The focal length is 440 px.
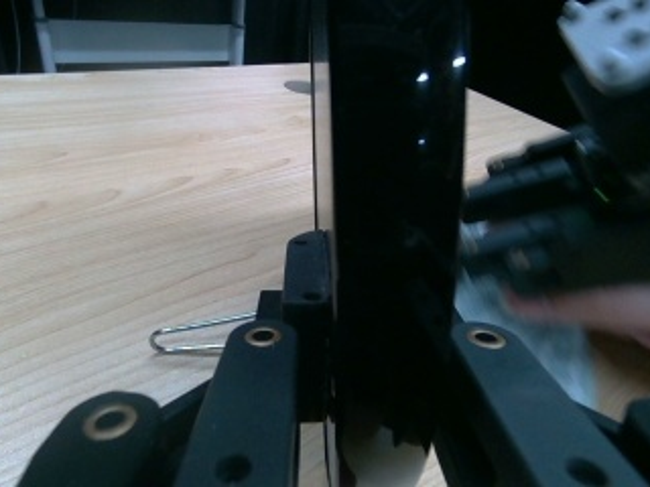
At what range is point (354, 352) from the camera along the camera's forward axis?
0.066 metres

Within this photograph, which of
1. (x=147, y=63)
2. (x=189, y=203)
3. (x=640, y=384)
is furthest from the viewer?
(x=147, y=63)

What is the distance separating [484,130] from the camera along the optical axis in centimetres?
48.7

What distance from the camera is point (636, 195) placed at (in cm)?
15.6

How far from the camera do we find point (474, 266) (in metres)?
0.184

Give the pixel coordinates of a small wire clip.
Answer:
(200, 333)

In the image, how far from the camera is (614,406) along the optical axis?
0.210 meters

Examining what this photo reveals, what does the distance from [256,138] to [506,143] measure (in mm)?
266

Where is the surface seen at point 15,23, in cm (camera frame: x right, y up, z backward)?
(-102.6, 73.1, -139.3)

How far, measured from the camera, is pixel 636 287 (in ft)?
0.547

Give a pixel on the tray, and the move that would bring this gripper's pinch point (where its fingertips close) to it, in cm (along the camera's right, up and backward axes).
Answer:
[393, 203], offset (0.4, 1.2, 5.5)

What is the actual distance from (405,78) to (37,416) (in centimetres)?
17.5

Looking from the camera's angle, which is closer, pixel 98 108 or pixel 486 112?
pixel 98 108

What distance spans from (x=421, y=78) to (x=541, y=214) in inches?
6.55

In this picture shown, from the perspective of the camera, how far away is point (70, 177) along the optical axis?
0.916ft

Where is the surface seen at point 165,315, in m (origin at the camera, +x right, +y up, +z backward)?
(-0.075, -0.034, -0.204)

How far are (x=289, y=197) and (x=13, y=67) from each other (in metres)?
1.535

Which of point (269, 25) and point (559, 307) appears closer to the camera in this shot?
point (559, 307)

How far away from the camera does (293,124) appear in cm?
41.1
